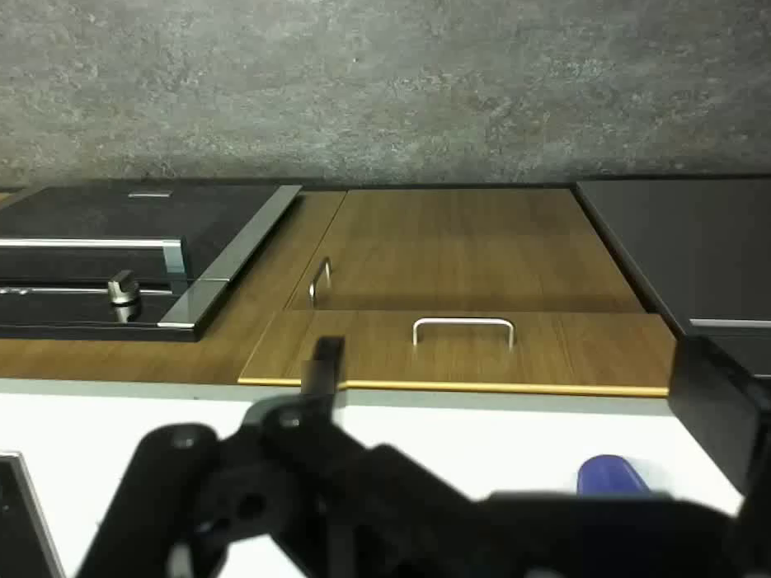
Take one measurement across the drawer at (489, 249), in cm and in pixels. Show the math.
Actual size ≈ 43.0 cm
Opposite edges: (319, 248), (607, 250)
Size in pixels = √((607 - 319)² + (250 - 248)²) = 288 px
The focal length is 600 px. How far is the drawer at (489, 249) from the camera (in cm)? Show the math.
Distance = focal length · actual size / size in pixels = 600 · 43.0 / 288 = 89.6 cm
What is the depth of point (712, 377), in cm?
13.9
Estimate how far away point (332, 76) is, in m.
1.232
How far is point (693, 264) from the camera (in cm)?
77.2
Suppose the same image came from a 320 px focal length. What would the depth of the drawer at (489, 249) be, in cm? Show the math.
Distance = focal length · actual size / size in pixels = 320 · 43.0 / 288 = 47.8 cm
